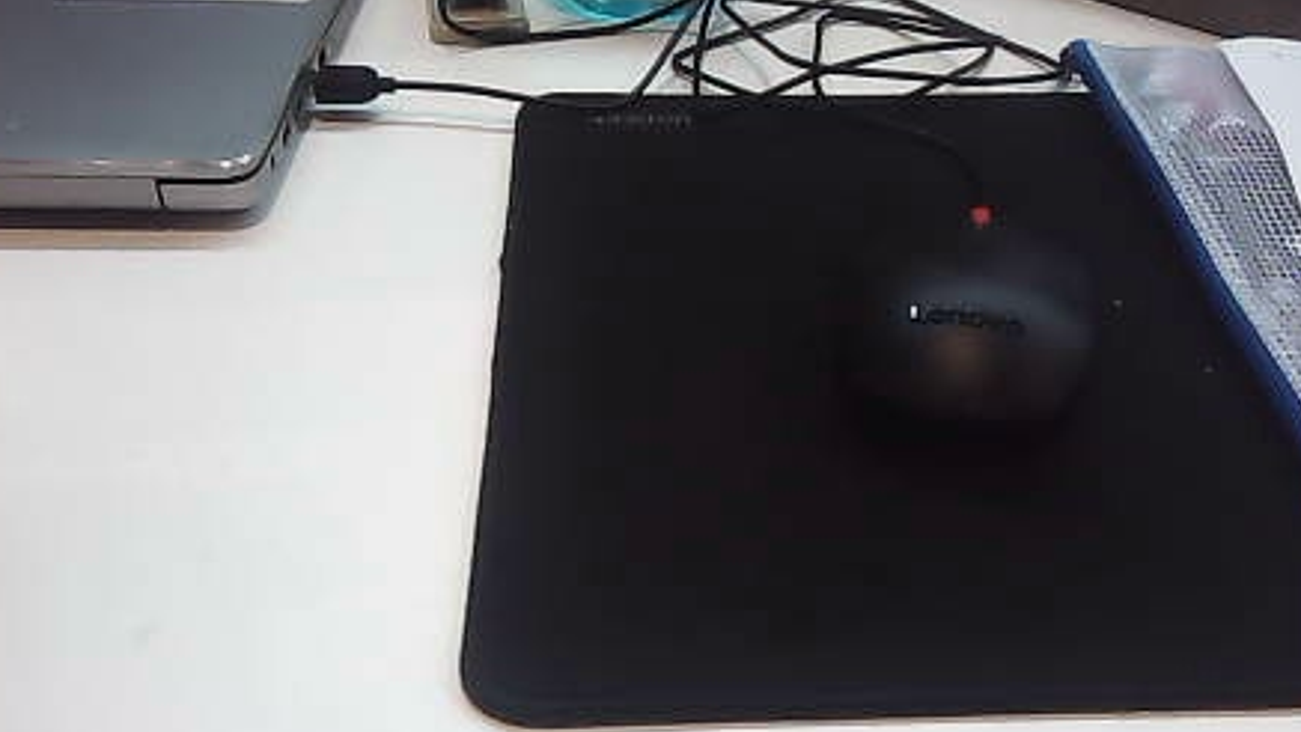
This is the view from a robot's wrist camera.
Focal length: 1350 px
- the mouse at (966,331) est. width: 60 millimeters
